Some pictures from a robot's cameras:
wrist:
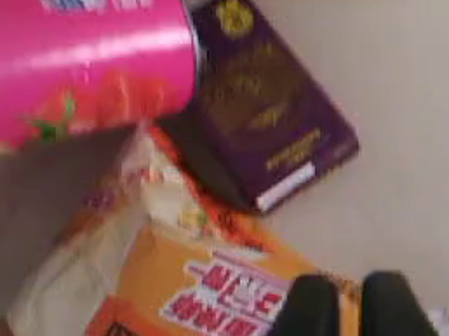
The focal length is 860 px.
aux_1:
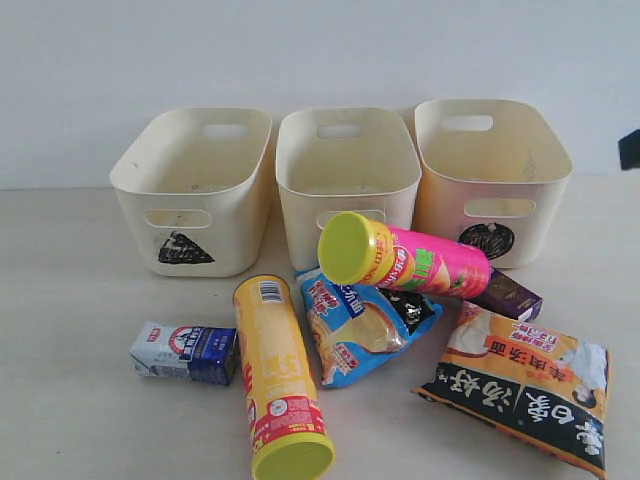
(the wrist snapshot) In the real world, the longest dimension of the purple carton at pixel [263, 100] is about 0.087 metres.
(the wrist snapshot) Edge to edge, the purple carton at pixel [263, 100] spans 0.050 metres.
